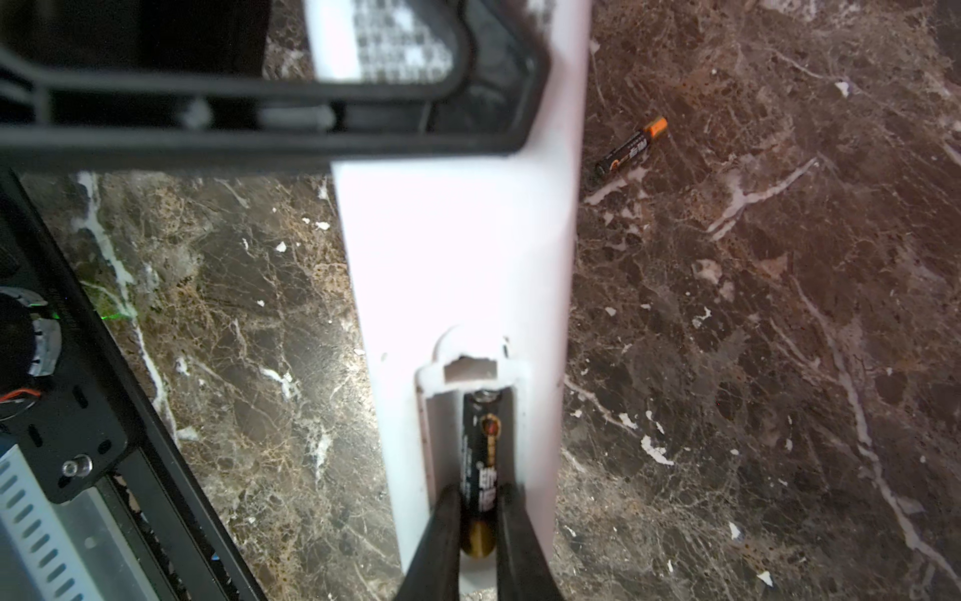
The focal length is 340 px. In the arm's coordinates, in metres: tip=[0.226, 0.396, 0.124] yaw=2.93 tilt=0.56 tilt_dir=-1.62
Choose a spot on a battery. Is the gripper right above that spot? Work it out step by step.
Battery: pixel (482, 403)
Going straight down, the gripper lands at: (472, 505)
Error right in the picture ≈ 0.004 m
Error up in the picture ≈ 0.028 m
Picture right, in the arm's axes = (cos(yaw), sin(yaw)) = (cos(2.93), sin(2.93)) = (-0.978, 0.210)
Picture up, in the arm's axes = (-sin(yaw), cos(yaw)) = (-0.210, -0.978)
Move = error right × picture right + error up × picture up = 0.004 × (-0.978, 0.210) + 0.028 × (-0.210, -0.978) = (-0.010, -0.027) m
Target = tip + move = (0.226, 0.396) + (-0.010, -0.027) = (0.216, 0.369) m
Distance to move = √((-0.010)² + (-0.027)²) = 0.029 m
Lined up (within 0.02 m)? 0.029 ≥ 0.02, so no
